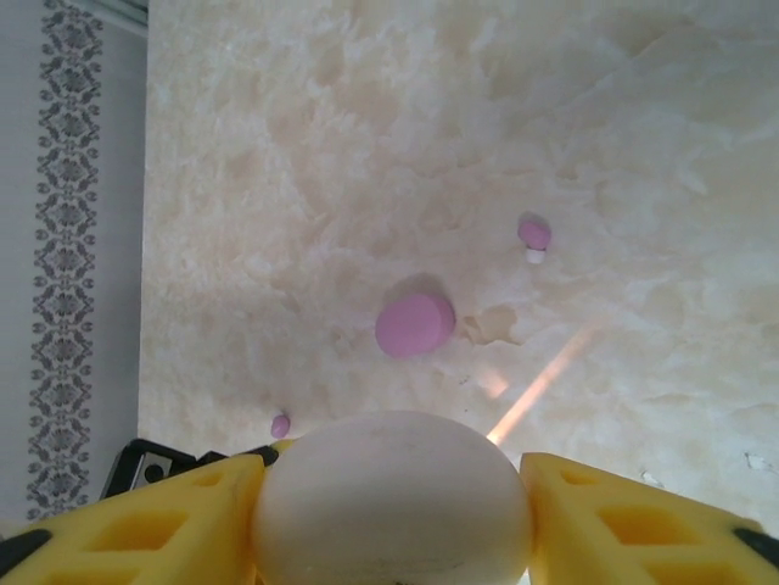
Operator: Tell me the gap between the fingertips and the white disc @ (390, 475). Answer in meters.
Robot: 0.015m.
